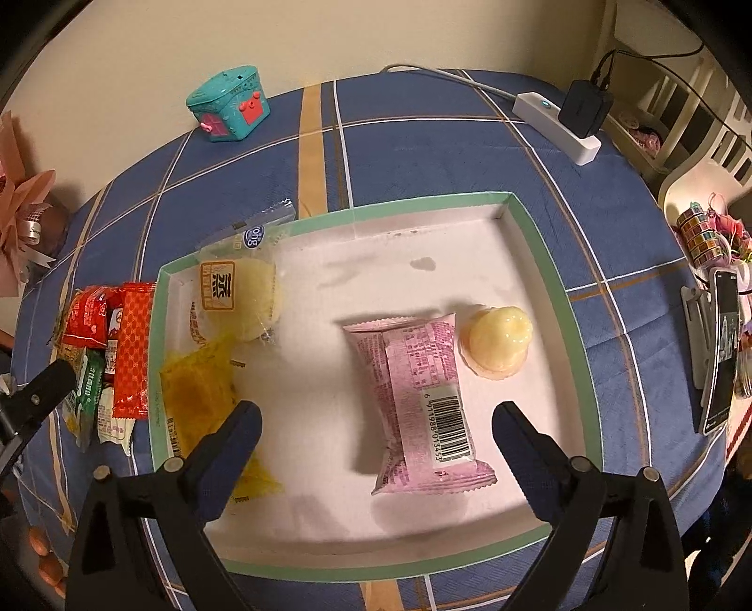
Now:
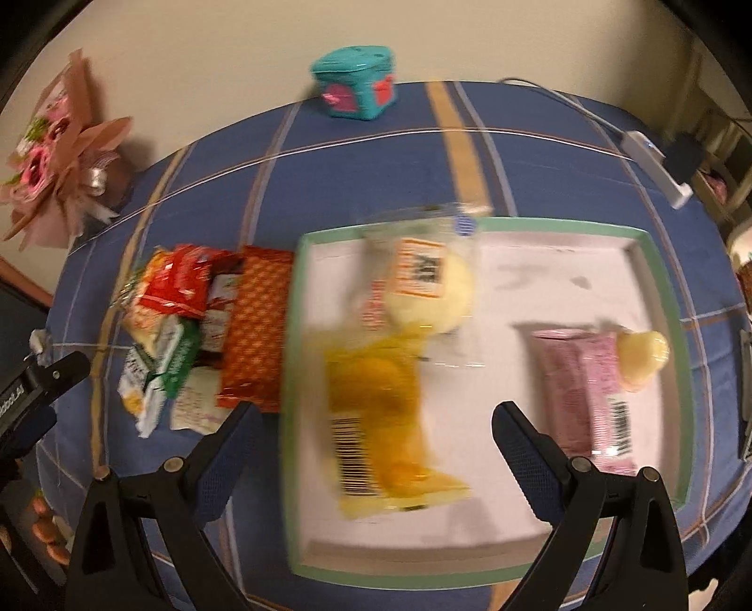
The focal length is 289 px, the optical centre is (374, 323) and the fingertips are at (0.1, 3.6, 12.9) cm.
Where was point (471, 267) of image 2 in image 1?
[261, 276]
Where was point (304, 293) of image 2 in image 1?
[162, 317]
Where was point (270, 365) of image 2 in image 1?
[143, 381]
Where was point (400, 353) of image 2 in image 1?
[215, 362]
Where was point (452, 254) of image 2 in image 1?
[238, 269]
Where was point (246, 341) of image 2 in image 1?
[128, 363]
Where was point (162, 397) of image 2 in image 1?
[86, 417]
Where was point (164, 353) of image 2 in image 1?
[79, 380]
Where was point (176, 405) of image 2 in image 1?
[98, 421]
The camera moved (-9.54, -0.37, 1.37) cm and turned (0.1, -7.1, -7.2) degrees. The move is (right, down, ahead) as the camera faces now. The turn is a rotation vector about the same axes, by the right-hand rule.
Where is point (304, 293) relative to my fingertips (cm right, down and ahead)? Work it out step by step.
Match in image 1: (162, 317)
Lens distortion: too large to triangulate
Estimated depth ≈ 19.4 cm
Right of the camera = (x - centre x) * depth / focal length = (304 - 374) * 19.4 / 289 = -4.7 cm
Down from the camera = (y - centre y) * depth / focal length = (293 - 323) * 19.4 / 289 = -2.0 cm
From the fingertips = (right, down, depth) - fingertips = (-4.7, -2.0, 19.4) - (0.1, 3.6, 12.9) = (-4.8, -5.6, 6.5) cm
If I closed now, would that point be between the fingertips? no
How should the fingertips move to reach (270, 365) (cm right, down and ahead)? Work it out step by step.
Match in image 1: (143, 381)
Lens distortion: too large to triangulate
Estimated depth ≈ 18.0 cm
Right of the camera ≈ -6.9 cm
Down from the camera ≈ 2.8 cm
From the fingertips = (right, down, depth) - fingertips = (-6.9, 2.8, 18.0) - (0.1, 3.6, 12.9) = (-7.0, -0.8, 5.1) cm
If I closed now, would that point be between the fingertips? no
